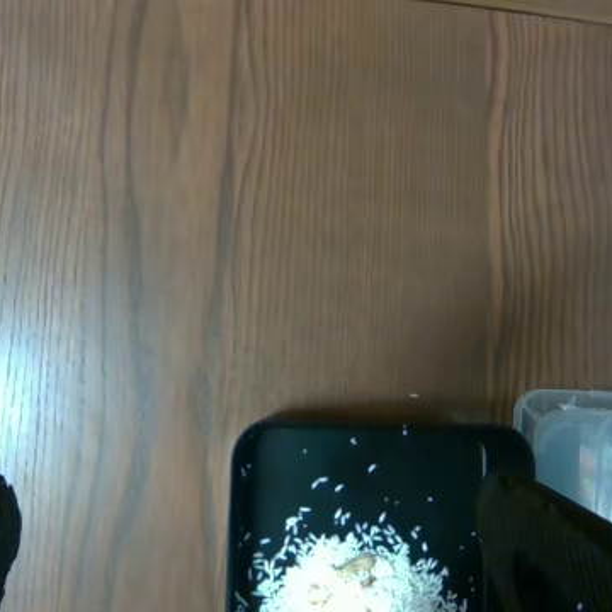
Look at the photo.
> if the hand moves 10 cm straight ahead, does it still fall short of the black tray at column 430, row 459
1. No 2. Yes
2.
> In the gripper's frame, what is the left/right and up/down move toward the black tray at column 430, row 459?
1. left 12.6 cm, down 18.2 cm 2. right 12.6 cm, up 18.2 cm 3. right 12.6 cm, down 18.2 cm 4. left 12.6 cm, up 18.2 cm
3.
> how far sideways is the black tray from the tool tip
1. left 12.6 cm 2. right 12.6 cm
2.
